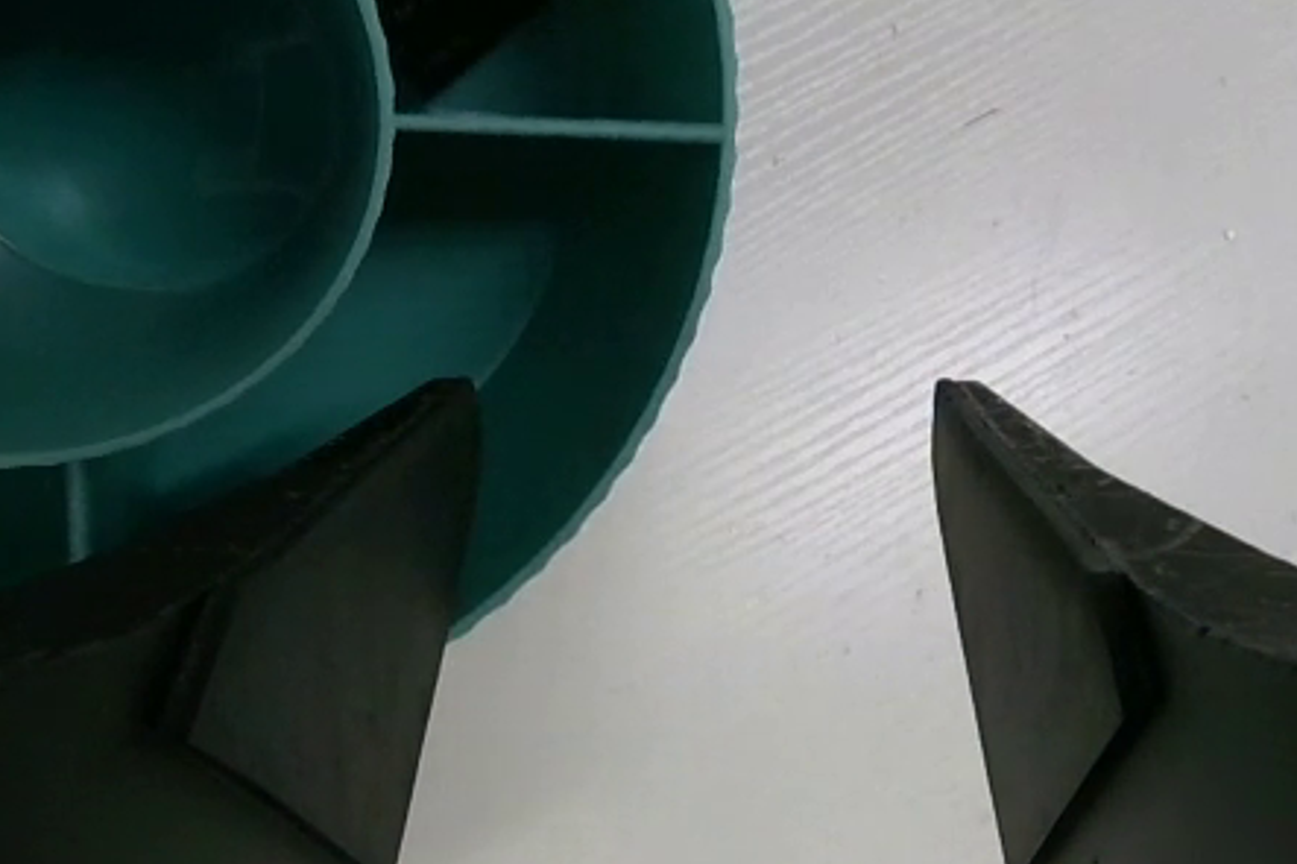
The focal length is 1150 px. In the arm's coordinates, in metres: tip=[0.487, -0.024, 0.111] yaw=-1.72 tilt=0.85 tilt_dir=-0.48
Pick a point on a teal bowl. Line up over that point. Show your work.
Teal bowl: at (543, 241)
Going straight down, the gripper lands at: (697, 403)
Gap right in the image: about -0.009 m
Gap up in the image: about 0.019 m
Image right, in the arm's axes = (cos(yaw), sin(yaw)) = (cos(-1.72), sin(-1.72)) = (-0.149, -0.989)
Image up, in the arm's axes = (-sin(yaw), cos(yaw)) = (0.989, -0.149)
Move = gap right * image right + gap up * image up = -0.009 * (-0.149, -0.989) + 0.019 * (0.989, -0.149) = (0.020, 0.006) m
Goal = tip + move = (0.487, -0.024) + (0.020, 0.006) = (0.507, -0.018) m
Distance to move = sqrt(0.020^2 + 0.006^2) = 0.021 m
Lined up to begin with (within 0.02 m)? 0.021 >= 0.02, so no
